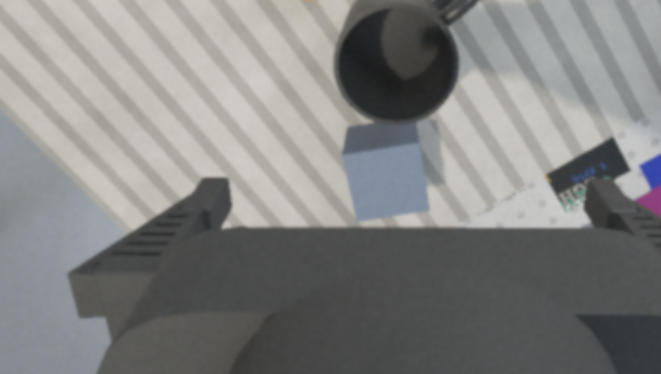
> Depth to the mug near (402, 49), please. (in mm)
The depth is 398 millimetres.
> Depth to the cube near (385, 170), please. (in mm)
The depth is 390 millimetres.
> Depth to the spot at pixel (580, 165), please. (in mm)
The depth is 434 millimetres.
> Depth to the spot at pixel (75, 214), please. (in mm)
The depth is 1597 millimetres.
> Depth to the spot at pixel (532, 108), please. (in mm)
The depth is 413 millimetres.
